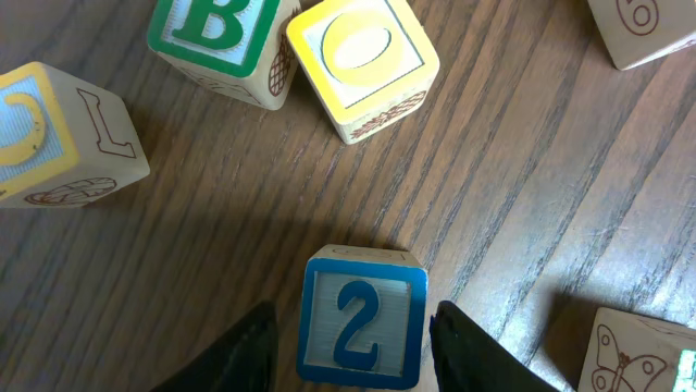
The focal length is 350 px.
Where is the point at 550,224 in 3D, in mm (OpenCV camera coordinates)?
(64, 9, 112)

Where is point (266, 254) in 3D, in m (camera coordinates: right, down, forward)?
(-0.027, 0.019, 0.116)

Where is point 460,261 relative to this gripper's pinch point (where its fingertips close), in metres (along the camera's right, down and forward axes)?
(0.036, -0.013, 0.017)

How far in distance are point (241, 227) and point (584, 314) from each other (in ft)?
0.37

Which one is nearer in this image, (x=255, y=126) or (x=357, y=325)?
(x=357, y=325)

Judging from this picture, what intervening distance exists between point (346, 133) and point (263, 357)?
59 millimetres

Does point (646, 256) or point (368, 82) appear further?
point (646, 256)

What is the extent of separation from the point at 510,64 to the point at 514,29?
1.2cm

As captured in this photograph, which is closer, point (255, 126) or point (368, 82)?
point (368, 82)

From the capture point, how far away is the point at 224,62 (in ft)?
0.29

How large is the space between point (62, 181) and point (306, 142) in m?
0.07

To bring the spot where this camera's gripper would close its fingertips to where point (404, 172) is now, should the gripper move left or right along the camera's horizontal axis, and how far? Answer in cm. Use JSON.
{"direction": "right", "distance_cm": 1.8}

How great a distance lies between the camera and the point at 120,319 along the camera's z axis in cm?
11.7

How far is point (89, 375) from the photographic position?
117 millimetres

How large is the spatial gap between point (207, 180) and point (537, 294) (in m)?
0.11

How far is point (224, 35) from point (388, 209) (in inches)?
2.66

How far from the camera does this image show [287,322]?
0.12 meters

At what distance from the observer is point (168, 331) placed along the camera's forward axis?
11.6 cm

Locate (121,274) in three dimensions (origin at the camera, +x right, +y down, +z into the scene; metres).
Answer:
(-0.077, 0.026, 0.118)

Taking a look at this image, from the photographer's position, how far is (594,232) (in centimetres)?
11.1

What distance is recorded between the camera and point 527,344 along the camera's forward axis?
111mm

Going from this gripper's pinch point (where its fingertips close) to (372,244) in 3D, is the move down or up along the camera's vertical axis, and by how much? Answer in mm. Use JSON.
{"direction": "up", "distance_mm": 18}

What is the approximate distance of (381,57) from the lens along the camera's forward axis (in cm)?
8.5

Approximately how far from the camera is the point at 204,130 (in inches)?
4.64

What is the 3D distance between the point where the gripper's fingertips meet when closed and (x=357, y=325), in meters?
0.01
